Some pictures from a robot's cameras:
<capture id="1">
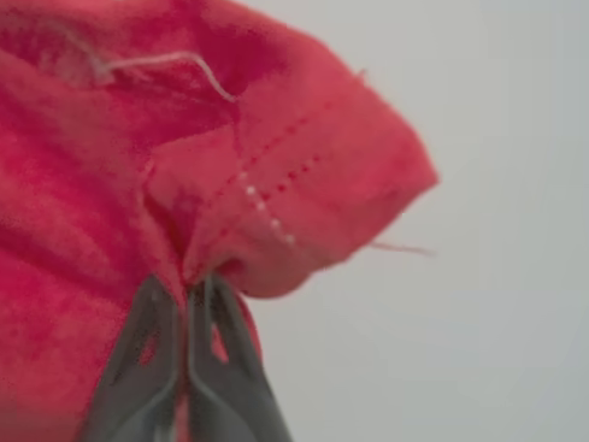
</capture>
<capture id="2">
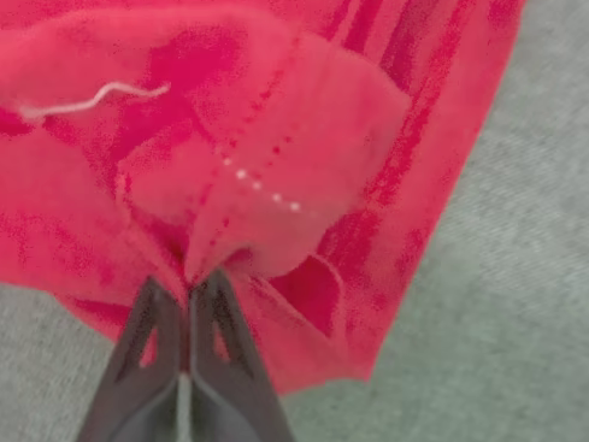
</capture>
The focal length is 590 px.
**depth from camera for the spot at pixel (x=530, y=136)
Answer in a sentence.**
Along the camera's viewing axis, the spot at pixel (x=530, y=136) is 14.7 centimetres out.

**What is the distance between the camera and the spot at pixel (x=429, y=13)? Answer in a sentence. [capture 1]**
As far as I can tell, the spot at pixel (x=429, y=13) is 29.2 centimetres from the camera.

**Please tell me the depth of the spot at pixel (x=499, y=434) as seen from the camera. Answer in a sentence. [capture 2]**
In camera coordinates, the spot at pixel (x=499, y=434) has a depth of 14.3 centimetres.

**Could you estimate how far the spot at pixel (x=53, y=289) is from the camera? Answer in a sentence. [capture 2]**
From the lens, the spot at pixel (x=53, y=289) is about 13.6 centimetres away.

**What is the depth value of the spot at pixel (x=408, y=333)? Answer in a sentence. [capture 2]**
The z-distance from the camera to the spot at pixel (x=408, y=333) is 14.4 centimetres.

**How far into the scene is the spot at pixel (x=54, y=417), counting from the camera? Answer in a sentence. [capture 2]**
The z-distance from the camera to the spot at pixel (x=54, y=417) is 14.5 centimetres.

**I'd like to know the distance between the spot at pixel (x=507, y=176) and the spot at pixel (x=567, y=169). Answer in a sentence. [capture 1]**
distance from the spot at pixel (x=507, y=176) to the spot at pixel (x=567, y=169) is roughly 3.1 centimetres

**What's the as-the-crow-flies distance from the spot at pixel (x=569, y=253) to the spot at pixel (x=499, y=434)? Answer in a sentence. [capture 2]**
Measured point to point, the spot at pixel (x=569, y=253) and the spot at pixel (x=499, y=434) are 4.2 centimetres apart.

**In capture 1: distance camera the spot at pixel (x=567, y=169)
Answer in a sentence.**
As far as I can tell, the spot at pixel (x=567, y=169) is 33.5 centimetres from the camera.

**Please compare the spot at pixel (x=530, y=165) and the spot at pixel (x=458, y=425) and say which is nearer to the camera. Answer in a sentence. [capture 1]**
Looking at the spot at pixel (x=530, y=165) and the spot at pixel (x=458, y=425), the camera sits closer to the spot at pixel (x=530, y=165).

